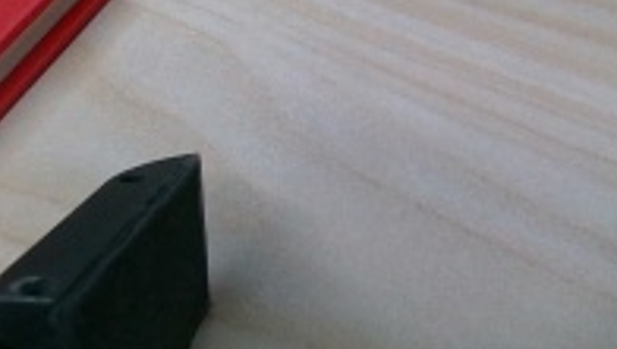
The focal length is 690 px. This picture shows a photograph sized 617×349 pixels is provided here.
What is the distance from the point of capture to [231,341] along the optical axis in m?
0.10

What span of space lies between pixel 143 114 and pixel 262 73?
0.02 meters

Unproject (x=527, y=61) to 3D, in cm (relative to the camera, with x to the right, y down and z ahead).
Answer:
(3.9, -2.0, 11.9)

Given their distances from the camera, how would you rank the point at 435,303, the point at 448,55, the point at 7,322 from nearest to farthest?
1. the point at 7,322
2. the point at 435,303
3. the point at 448,55

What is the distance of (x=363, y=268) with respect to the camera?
0.10m

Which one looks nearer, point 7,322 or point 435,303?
point 7,322

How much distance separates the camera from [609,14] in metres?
0.12

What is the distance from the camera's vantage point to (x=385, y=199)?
0.11 meters

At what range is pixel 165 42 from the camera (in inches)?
5.09

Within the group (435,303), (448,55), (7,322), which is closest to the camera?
(7,322)

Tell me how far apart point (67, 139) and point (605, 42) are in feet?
0.32

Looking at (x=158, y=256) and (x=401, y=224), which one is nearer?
(x=158, y=256)

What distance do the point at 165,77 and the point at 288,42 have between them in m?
0.02

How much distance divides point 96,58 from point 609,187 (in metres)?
0.09

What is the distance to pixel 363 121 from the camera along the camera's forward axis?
117mm

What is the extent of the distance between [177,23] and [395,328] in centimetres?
7.0

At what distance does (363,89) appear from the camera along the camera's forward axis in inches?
4.71

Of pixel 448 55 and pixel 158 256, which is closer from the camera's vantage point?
pixel 158 256

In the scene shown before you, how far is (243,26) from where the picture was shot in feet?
0.42

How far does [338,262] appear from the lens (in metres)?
0.11

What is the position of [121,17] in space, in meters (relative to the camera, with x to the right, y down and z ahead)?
(-0.035, -0.030, 0.133)

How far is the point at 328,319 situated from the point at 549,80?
0.185ft

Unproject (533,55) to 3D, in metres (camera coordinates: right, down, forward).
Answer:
(0.041, -0.022, 0.119)
